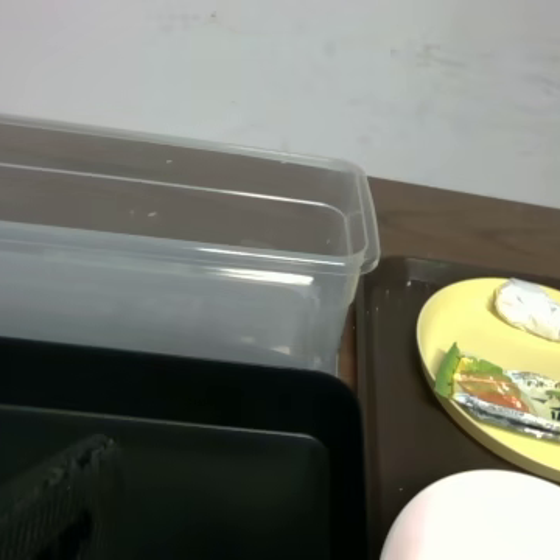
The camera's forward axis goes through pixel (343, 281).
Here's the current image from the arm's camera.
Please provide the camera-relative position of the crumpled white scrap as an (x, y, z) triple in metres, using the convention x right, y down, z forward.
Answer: (0.157, 0.023, 0.383)
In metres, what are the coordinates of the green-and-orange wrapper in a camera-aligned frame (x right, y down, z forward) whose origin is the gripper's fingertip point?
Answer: (0.124, 0.045, 0.217)
